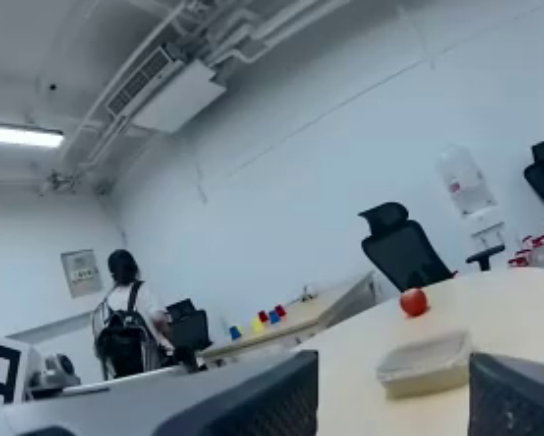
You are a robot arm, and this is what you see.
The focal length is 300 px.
Prompt: What's the depth to the surface at [222, 69]? Report lengths in metres.
Response: roughly 2.89 m

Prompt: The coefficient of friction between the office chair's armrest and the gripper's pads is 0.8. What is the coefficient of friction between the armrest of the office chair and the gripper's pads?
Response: It is 0.8.

Prompt: Estimate the distance from the camera to the tray seen at [425, 366]. Report lengths in metres.
Response: roughly 0.40 m

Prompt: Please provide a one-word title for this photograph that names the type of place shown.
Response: Office

Prompt: How much distance separates the camera from the surface at [474, 232]? Report lengths in metres.
Response: roughly 1.65 m

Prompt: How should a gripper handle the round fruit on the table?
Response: Grasp it gently to avoid bruising.

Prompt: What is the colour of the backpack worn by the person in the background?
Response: The backpack is black.

